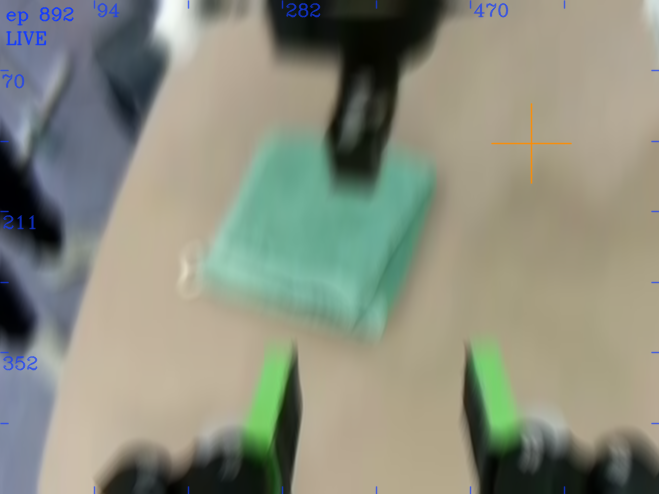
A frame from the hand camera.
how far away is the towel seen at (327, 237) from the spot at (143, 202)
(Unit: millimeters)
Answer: About 211mm
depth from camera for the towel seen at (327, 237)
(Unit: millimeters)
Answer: About 509mm
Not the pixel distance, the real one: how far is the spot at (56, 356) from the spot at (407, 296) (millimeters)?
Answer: About 1264mm
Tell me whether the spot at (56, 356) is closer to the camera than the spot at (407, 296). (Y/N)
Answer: N
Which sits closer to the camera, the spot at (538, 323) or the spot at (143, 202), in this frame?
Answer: The spot at (538, 323)
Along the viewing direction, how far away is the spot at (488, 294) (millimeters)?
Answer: About 467mm
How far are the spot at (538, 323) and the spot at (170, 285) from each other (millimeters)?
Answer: About 341mm
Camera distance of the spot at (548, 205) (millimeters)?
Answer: About 492mm
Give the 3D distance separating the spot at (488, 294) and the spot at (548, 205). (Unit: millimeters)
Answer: About 107mm
